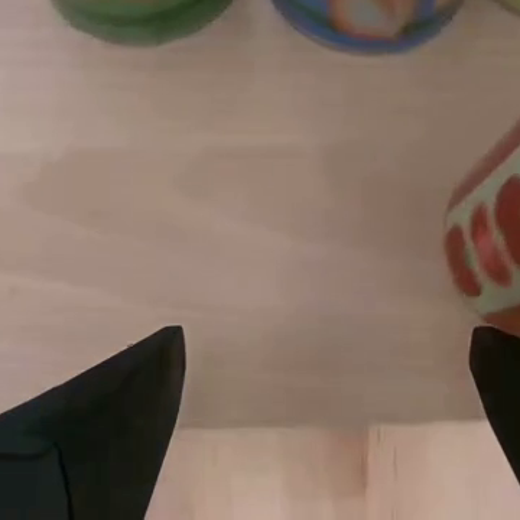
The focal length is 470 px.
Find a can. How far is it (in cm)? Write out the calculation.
Position in the image: (360, 26)
Edges: (293, 26), (442, 26)
Apparent size = 442 - 293 = 149 px
True size ~ 4.5 cm
Depth = focal length * true size / apparent size = 470 * 4.5 / 149 = 14.2 cm
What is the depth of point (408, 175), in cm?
14.2
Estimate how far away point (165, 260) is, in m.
0.136
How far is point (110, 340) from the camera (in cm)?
13.0
